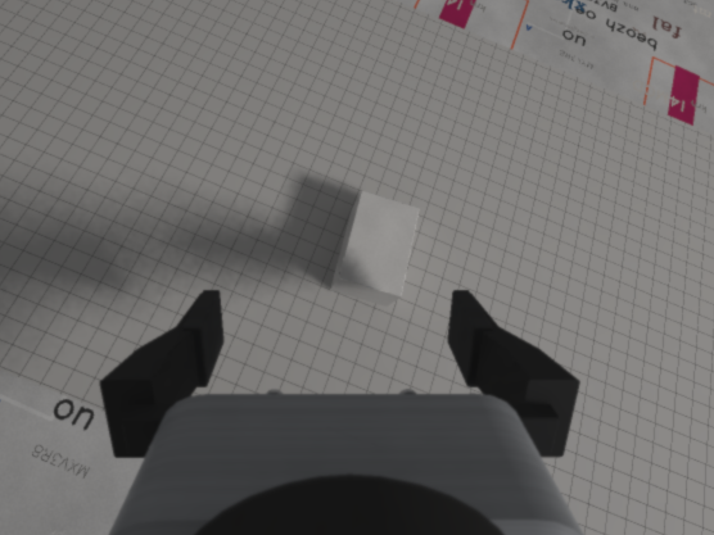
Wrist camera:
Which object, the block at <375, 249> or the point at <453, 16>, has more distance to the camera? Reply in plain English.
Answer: As for the block at <375, 249> and the point at <453, 16>, the farther away is the point at <453, 16>.
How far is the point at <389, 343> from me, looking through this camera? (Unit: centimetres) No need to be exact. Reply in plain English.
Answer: The estimated depth of the point at <389, 343> from the camera is 23 centimetres.
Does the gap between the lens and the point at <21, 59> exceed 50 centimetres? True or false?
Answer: False
